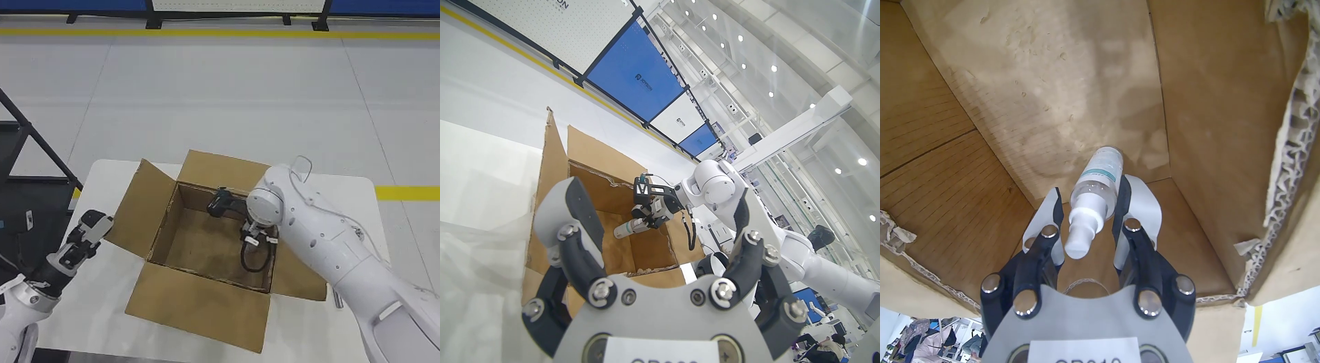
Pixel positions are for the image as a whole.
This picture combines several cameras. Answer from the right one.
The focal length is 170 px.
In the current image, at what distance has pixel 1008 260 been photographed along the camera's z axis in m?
0.205

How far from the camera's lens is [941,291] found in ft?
0.440

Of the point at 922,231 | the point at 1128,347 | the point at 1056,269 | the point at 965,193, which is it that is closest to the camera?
the point at 1128,347

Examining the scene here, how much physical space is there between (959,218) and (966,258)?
1.61 inches

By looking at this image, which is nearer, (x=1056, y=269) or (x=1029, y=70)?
(x=1056, y=269)

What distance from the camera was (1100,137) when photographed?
0.685 ft

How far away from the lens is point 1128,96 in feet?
0.599

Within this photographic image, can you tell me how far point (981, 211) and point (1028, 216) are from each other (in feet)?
0.252

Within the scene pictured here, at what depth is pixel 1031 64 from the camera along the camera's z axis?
6.48 inches

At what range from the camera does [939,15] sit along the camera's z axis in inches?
5.30

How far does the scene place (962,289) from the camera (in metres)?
0.149

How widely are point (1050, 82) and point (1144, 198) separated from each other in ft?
0.526

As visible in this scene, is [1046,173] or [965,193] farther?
[1046,173]

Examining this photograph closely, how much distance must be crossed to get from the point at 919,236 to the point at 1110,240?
170mm

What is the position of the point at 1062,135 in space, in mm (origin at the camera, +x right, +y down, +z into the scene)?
(-49, -56, 208)

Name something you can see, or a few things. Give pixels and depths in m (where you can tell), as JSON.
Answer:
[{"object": "box floor", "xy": [1035, 86], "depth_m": 0.176}, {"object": "clear spray bottle", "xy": [1100, 171]}]

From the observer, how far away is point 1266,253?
0.074 m

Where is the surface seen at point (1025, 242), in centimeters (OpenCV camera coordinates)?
(-3.8, 3.2, 8.3)
